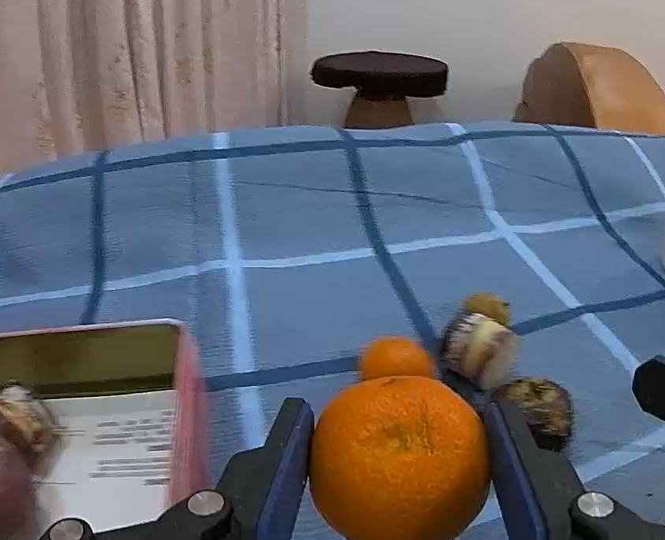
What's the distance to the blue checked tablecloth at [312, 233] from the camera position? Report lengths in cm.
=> about 35.9 cm
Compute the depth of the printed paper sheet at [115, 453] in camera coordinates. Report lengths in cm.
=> about 20.4 cm
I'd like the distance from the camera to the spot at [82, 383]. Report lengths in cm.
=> about 23.1 cm
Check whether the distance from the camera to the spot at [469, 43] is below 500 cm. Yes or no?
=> yes
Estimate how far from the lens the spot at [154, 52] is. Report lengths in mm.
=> about 1361 mm
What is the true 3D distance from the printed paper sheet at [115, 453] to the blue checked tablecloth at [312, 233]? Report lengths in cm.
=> about 21.2 cm
